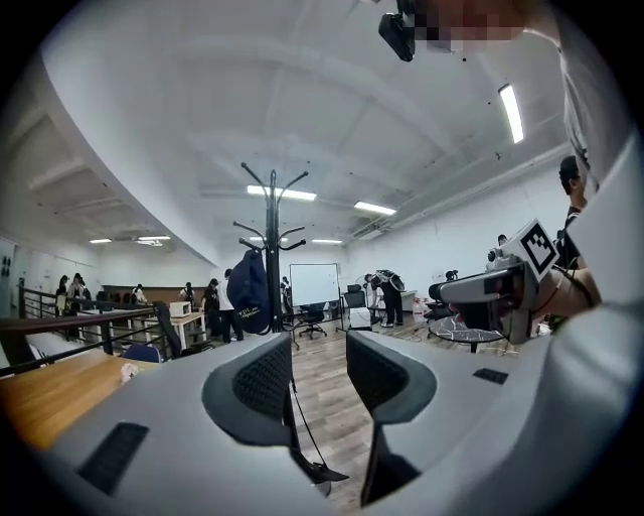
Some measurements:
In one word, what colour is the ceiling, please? White
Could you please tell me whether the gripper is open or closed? The gripper is open.
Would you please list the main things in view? Gripper, coat stand, bag, whiteboard, chairs, tables, railing, people, ceiling lights
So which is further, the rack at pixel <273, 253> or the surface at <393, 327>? surface at <393, 327>
